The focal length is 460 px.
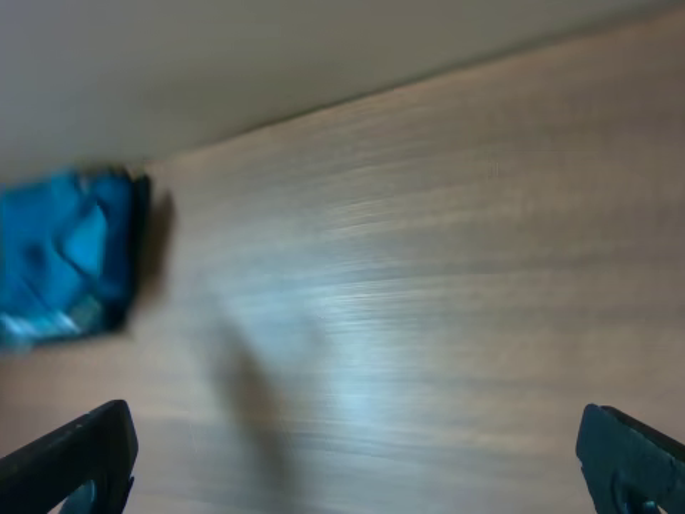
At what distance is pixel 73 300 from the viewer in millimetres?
624

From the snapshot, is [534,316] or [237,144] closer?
[534,316]

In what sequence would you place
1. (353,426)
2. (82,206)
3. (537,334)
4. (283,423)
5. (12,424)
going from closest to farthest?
1. (537,334)
2. (353,426)
3. (283,423)
4. (82,206)
5. (12,424)

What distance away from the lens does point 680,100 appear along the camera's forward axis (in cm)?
37.5

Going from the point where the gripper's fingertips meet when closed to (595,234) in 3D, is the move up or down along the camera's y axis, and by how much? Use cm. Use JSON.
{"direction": "up", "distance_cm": 5.3}

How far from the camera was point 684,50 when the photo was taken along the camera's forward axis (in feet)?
1.259

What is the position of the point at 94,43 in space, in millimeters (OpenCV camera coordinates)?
(-255, -221, 488)

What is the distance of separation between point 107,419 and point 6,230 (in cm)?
76.3

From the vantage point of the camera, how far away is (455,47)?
1.540 feet

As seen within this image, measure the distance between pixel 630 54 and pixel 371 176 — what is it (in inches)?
10.73

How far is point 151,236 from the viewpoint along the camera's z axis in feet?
2.264

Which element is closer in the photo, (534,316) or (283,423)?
(534,316)

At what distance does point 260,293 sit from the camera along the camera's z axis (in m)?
0.552

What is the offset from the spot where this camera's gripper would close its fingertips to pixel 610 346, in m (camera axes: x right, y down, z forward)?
(0.206, 0.036, 0.257)

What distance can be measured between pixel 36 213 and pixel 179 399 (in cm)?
35.9

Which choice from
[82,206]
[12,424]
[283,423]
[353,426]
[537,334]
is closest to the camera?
[537,334]

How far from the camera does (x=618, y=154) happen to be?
388 mm

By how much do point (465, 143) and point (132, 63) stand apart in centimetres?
37.4

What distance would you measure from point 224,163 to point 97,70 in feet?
0.598

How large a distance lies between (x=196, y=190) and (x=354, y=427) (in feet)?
1.332

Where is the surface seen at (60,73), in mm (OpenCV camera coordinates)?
(-320, -209, 539)

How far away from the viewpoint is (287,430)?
18.89 inches

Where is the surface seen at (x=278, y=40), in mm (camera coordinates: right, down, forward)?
(-64, -219, 471)

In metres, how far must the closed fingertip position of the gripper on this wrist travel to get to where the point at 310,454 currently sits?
0.400

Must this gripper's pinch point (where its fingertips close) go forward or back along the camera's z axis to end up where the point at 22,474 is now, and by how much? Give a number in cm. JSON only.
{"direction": "back", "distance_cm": 2.9}

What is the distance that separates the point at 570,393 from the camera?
35.7cm

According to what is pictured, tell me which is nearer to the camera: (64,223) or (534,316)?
(534,316)
